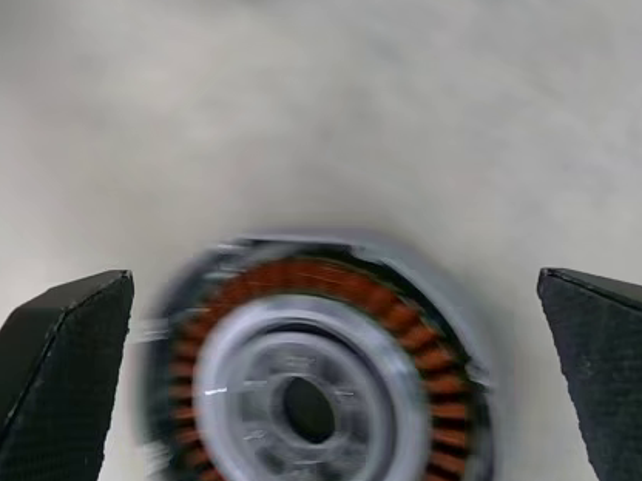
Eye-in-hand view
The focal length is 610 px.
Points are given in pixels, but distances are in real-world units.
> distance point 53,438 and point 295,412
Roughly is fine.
8 centimetres
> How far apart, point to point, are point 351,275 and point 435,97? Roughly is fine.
5 centimetres
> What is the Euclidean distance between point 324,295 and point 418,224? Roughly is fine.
3 centimetres
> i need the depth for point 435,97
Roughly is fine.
15 centimetres
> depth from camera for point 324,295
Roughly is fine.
13 centimetres
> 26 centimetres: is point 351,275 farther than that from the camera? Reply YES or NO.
NO
